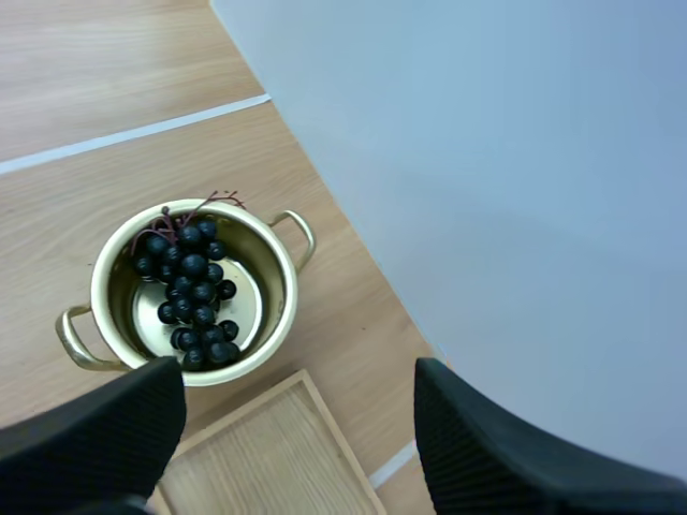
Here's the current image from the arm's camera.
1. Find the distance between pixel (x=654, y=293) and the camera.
10.2in
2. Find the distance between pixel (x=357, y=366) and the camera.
17.5in
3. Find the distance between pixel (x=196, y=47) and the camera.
21.0in
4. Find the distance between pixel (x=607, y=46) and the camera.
8.8in
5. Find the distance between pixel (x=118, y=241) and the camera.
13.4in
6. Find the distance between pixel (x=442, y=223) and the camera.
15.2in
